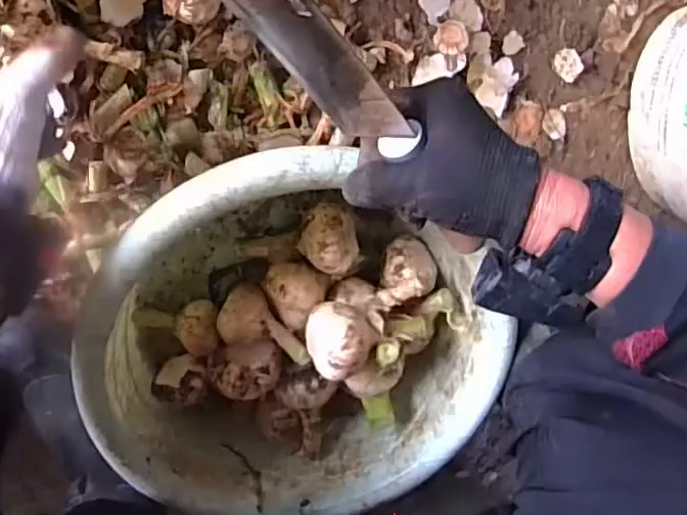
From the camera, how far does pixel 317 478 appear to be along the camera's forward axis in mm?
543

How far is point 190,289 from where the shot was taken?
1.670 feet

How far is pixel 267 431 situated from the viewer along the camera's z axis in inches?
21.75

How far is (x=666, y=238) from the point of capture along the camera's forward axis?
306 mm

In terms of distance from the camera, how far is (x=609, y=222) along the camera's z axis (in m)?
0.307

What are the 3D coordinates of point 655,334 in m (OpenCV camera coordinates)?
(0.166, 0.045, 0.298)

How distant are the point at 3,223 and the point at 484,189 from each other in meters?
0.260

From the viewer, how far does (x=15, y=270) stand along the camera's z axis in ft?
1.116

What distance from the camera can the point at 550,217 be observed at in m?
0.309

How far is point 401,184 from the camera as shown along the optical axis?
308 mm

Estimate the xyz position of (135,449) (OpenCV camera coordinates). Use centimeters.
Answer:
(-15.1, 15.4, 45.2)

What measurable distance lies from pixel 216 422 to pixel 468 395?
224mm

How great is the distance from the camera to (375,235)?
1.726 ft

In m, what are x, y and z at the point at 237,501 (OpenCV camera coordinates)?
(-0.078, 0.211, 0.505)
